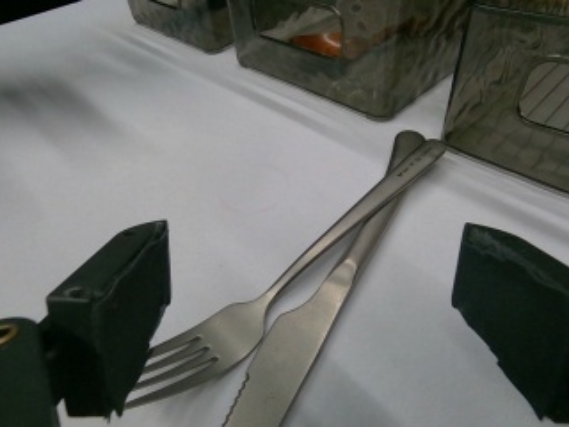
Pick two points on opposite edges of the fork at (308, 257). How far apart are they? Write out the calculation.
Actual size: about 18.6 cm
Edge pixels: (138, 405), (442, 142)
Size in the image = sqrt((442 - 138)^2 + (405 - 142)^2) = 402 px
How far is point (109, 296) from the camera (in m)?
0.067
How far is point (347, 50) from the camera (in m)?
0.228
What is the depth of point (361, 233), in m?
0.174
